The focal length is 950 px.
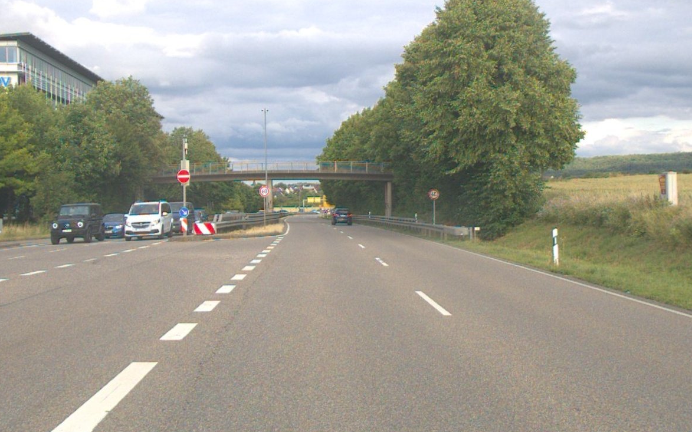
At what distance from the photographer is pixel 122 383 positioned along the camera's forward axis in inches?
326

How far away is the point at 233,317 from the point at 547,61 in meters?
39.4

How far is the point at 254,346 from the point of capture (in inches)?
414

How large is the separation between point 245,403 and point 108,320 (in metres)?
5.91

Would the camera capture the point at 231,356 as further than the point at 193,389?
Yes

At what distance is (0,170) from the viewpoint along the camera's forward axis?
7620 centimetres

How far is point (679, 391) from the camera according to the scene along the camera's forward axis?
8.12m

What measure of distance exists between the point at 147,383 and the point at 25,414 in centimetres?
149

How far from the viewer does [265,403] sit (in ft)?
24.5

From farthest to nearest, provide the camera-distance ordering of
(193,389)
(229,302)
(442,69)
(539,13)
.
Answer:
(539,13), (442,69), (229,302), (193,389)

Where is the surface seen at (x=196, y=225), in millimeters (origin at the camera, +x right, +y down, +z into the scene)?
(-7375, 432, 47076)

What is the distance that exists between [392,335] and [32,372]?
440 cm

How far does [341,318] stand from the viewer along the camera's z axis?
1322 centimetres

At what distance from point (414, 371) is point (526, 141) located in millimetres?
41009

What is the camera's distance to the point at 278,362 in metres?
9.42

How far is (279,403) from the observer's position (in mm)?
7478

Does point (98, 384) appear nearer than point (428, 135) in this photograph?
Yes

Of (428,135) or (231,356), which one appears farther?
(428,135)

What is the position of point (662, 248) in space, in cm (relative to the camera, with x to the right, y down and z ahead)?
(931, 90, 2808)

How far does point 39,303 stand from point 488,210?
36.8 m

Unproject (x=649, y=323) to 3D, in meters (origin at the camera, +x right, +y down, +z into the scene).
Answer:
(4.15, 1.41, 13.10)

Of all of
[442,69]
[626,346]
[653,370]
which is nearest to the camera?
[653,370]

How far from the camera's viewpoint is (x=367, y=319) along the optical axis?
515 inches
